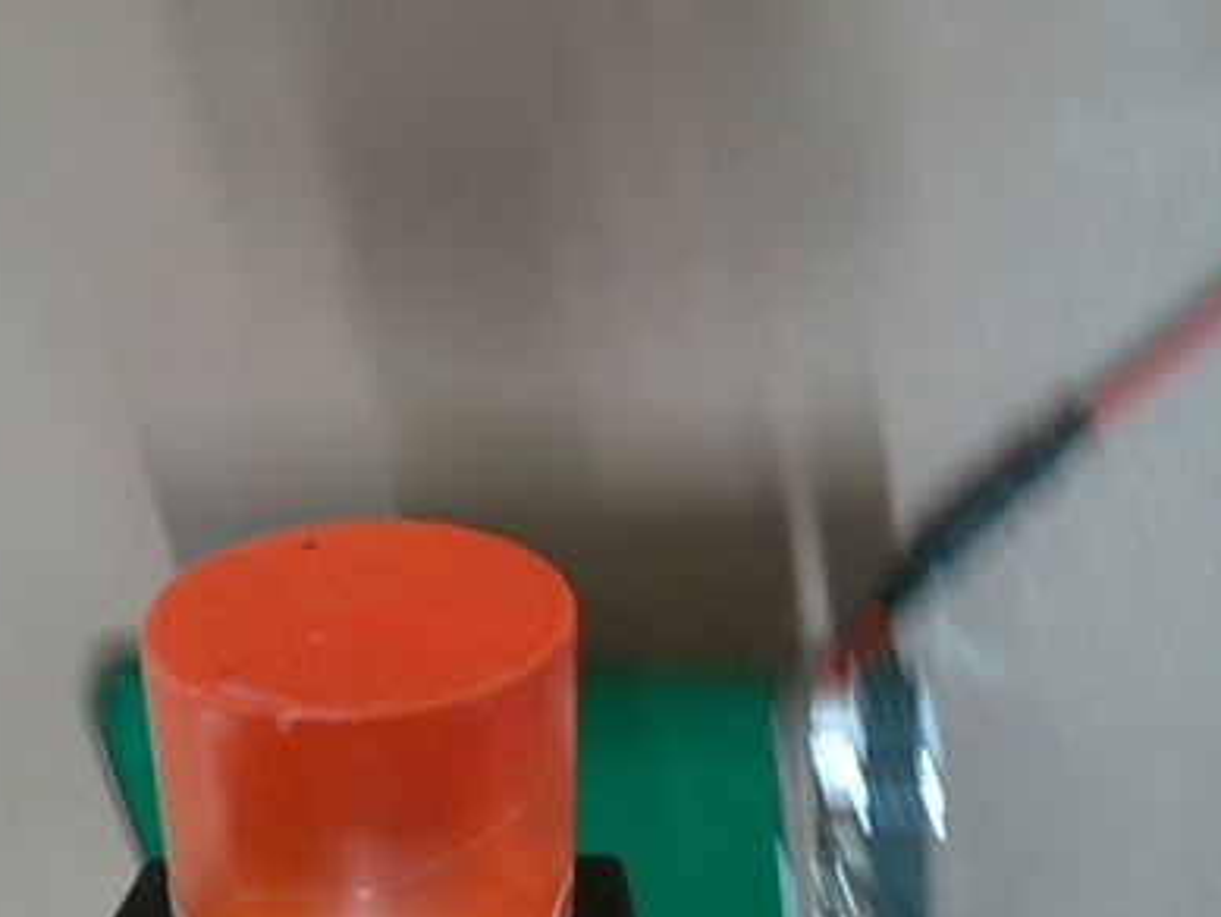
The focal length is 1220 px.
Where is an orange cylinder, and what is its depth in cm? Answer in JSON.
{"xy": [359, 683], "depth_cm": 10.5}
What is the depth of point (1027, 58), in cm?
21.7
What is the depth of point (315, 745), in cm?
10.2
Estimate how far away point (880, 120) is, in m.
0.230
